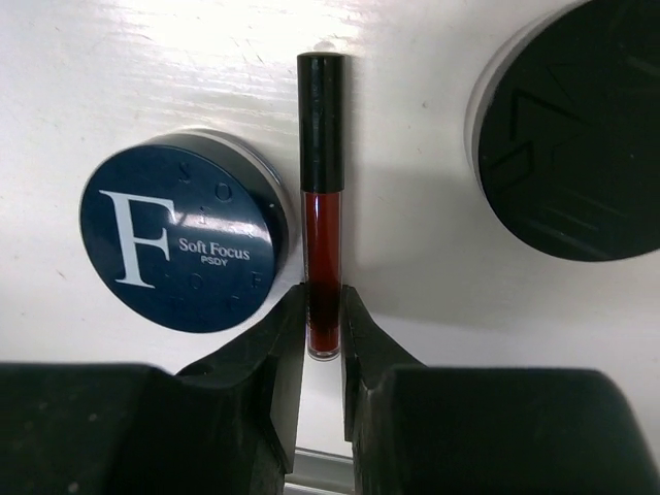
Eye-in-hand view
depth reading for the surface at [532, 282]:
137 mm
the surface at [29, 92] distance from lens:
136 mm
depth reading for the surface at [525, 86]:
90 mm
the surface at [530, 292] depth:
139 mm
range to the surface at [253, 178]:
118 mm
